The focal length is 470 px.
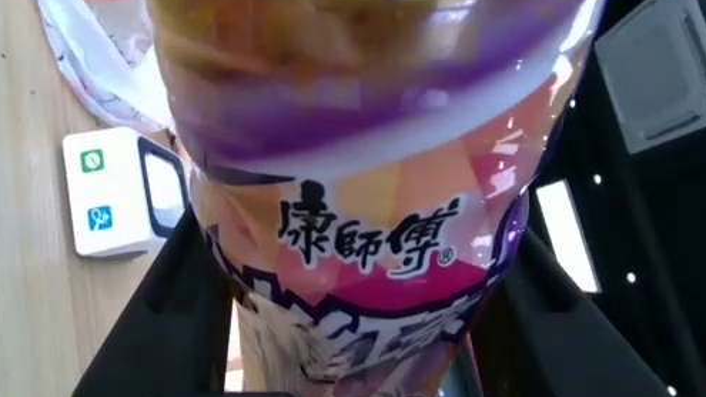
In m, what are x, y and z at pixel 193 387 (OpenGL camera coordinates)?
(-0.024, -0.028, -0.068)

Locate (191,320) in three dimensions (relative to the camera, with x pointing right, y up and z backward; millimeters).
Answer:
(-28, -21, -79)

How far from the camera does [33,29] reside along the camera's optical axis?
1.154 feet

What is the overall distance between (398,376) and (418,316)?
1.9 cm

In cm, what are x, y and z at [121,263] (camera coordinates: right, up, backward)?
(-21.3, -6.0, -41.6)

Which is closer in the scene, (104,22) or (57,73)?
(57,73)

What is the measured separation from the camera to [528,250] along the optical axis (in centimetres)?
9.6

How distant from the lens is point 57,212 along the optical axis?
0.328m

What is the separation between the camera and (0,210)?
0.869ft

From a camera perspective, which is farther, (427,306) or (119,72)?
(119,72)

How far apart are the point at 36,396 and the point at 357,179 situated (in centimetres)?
29.6

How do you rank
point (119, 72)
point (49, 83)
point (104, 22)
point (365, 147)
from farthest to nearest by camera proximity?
point (104, 22) > point (119, 72) > point (49, 83) > point (365, 147)

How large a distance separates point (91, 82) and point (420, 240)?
0.427 metres

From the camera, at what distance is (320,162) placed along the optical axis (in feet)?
0.198

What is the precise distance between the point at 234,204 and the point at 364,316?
2.8cm

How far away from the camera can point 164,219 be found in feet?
1.267

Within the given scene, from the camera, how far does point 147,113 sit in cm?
46.9

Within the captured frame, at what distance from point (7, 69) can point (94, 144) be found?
0.078m

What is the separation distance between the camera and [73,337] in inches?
12.28

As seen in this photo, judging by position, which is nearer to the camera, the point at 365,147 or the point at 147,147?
the point at 365,147

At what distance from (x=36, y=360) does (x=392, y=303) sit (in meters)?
0.285

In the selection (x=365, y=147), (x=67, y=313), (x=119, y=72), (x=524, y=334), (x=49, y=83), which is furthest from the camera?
(x=119, y=72)

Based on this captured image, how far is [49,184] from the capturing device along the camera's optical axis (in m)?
0.325
